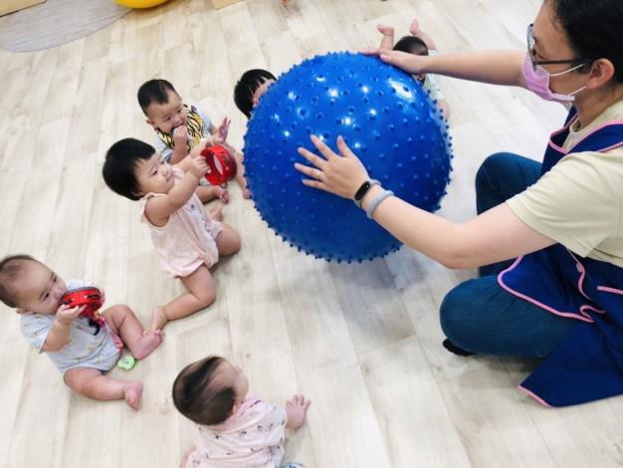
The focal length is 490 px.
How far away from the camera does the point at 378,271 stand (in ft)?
5.65

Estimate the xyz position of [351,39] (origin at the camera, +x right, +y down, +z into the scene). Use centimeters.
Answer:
(23, -110, 275)

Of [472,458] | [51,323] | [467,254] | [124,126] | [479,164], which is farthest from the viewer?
[124,126]

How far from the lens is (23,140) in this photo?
116 inches

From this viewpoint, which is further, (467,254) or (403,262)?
(403,262)

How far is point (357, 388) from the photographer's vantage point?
1.46 meters

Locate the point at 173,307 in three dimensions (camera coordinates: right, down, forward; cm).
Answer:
(-50, 27, 176)

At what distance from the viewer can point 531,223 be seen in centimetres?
93

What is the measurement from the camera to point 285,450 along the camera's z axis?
1.38 metres

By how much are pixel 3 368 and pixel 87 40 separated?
112 inches

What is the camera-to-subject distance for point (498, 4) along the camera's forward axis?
2.65 metres

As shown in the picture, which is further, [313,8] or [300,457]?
[313,8]

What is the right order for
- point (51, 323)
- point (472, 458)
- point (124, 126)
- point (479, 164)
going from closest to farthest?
1. point (472, 458)
2. point (51, 323)
3. point (479, 164)
4. point (124, 126)

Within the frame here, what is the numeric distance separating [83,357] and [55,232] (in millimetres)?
877

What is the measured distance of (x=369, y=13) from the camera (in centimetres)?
290

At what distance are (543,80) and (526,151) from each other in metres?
0.97

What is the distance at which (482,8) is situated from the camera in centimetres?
266

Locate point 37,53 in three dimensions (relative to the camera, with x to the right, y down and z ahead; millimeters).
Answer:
(-2133, -1405, 3775)

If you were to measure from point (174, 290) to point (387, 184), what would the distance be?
1043mm

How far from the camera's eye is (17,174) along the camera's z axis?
270cm

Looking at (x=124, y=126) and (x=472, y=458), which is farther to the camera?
(x=124, y=126)

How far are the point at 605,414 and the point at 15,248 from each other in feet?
7.90

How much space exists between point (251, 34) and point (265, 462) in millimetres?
2651
